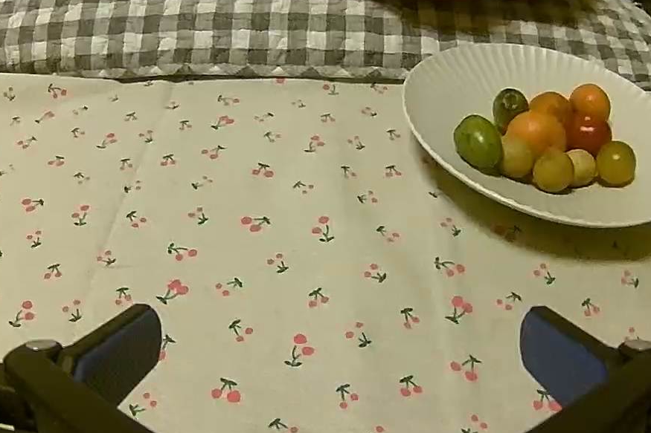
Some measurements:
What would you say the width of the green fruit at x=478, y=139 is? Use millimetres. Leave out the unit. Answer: 33
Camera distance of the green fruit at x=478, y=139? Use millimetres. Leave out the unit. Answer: 329
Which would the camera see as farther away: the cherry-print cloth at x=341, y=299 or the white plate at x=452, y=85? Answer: white plate
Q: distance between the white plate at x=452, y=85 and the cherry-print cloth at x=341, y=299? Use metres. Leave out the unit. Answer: 0.20
